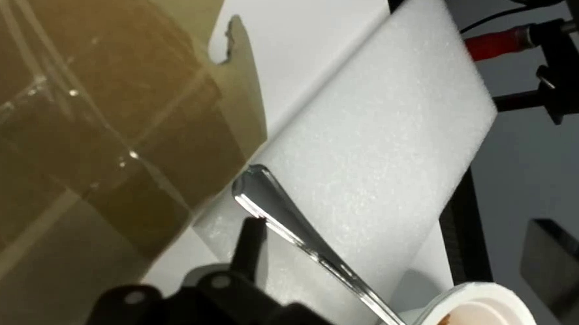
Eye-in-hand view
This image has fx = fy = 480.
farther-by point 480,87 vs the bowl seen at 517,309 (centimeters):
8
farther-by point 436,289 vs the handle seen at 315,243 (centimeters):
11
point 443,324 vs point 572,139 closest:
point 443,324
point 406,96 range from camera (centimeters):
30
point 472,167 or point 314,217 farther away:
point 472,167
